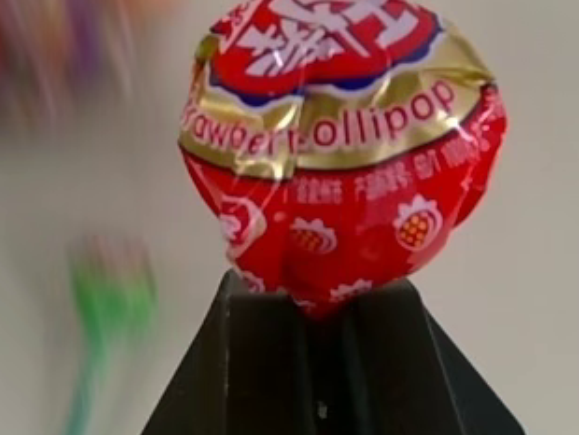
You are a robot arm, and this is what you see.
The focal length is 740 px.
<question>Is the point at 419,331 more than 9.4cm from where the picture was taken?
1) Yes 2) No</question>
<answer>2</answer>
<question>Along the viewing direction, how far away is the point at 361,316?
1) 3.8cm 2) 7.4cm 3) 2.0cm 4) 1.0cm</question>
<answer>2</answer>
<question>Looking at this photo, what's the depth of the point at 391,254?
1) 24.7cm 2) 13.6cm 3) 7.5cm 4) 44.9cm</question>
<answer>3</answer>
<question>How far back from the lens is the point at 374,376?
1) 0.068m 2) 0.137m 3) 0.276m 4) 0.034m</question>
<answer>1</answer>
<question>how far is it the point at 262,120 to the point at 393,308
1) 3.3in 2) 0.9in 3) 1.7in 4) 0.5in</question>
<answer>2</answer>
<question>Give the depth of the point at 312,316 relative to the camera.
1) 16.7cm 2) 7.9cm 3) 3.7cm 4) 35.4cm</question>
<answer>2</answer>
